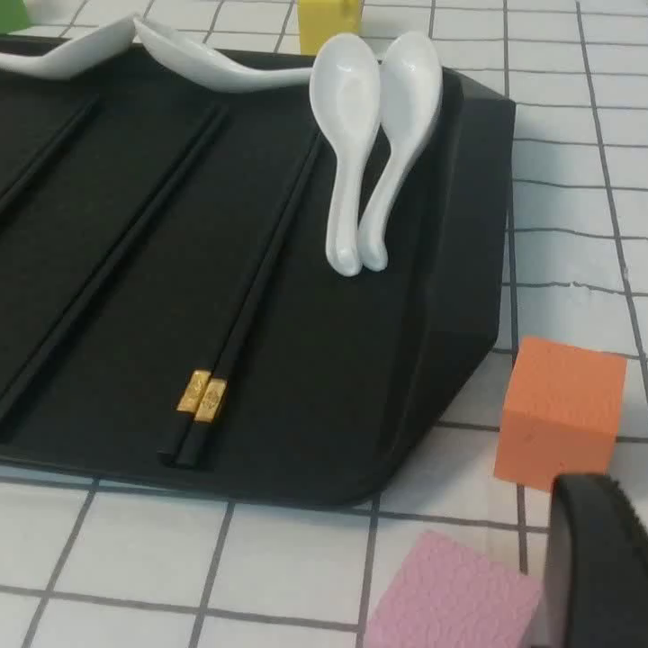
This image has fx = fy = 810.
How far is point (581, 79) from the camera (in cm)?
50.4
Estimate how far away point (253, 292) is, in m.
0.365
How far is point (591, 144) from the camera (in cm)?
45.0
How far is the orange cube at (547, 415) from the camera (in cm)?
24.9
